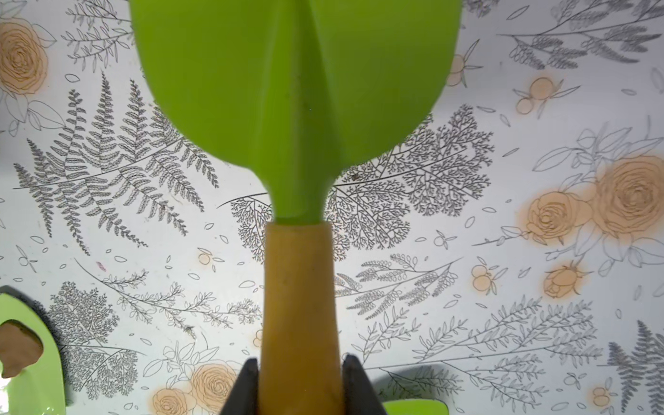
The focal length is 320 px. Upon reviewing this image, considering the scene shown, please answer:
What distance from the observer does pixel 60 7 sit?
16.4 centimetres

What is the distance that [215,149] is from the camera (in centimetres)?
7.2

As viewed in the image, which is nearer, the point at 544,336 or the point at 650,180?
the point at 650,180

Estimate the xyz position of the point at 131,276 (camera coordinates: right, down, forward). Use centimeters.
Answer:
(-13.6, 4.4, 20.6)

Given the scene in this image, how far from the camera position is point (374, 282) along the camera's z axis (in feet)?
0.68

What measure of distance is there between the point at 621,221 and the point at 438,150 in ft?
0.35

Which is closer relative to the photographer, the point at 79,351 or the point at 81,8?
the point at 81,8

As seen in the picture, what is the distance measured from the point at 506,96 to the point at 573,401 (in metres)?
0.19

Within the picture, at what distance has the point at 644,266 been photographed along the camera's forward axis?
8.04 inches

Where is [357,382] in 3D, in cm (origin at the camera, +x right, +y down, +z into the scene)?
(0.6, 4.1, 8.5)

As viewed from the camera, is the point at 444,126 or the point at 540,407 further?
the point at 540,407

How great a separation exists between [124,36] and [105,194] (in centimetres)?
9.1

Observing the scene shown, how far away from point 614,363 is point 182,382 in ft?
0.92

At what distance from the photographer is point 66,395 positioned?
0.756ft

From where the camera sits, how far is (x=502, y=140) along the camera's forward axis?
0.19m

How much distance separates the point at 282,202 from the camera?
7.0cm

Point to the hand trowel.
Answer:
[296,68]

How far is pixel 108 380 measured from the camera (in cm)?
22.6
